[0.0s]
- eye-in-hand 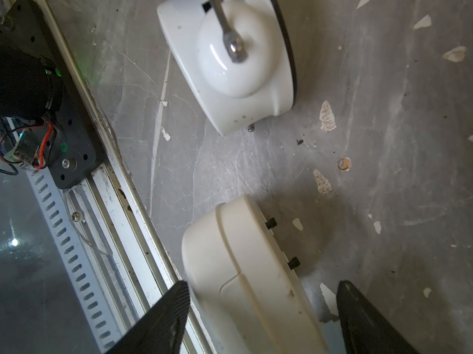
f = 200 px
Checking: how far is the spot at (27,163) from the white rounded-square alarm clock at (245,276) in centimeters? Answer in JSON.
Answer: {"answer_cm": 28}
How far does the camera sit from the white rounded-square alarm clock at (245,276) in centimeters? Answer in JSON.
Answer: {"answer_cm": 8}
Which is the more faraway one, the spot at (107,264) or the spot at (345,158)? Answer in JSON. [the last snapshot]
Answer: {"answer": "spot at (107,264)"}
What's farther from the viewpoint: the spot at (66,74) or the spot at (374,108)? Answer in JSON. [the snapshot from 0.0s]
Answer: {"answer": "spot at (66,74)"}
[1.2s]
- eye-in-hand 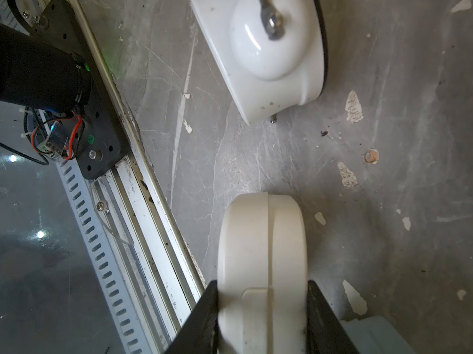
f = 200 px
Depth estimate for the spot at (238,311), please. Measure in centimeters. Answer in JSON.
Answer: {"answer_cm": 8}
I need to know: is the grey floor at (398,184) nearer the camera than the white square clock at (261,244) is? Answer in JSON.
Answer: {"answer": false}
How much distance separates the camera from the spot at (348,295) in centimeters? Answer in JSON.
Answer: {"answer_cm": 15}
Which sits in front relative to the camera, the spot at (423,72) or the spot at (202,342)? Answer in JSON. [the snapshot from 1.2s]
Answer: {"answer": "spot at (202,342)"}
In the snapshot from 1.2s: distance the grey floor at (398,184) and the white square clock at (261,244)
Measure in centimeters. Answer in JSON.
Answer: {"answer_cm": 12}
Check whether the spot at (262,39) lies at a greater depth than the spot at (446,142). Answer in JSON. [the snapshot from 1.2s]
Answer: {"answer": false}
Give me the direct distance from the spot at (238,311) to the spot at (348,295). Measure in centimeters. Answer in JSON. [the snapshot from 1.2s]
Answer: {"answer_cm": 12}
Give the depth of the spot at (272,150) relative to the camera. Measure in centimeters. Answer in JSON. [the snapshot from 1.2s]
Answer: {"answer_cm": 17}
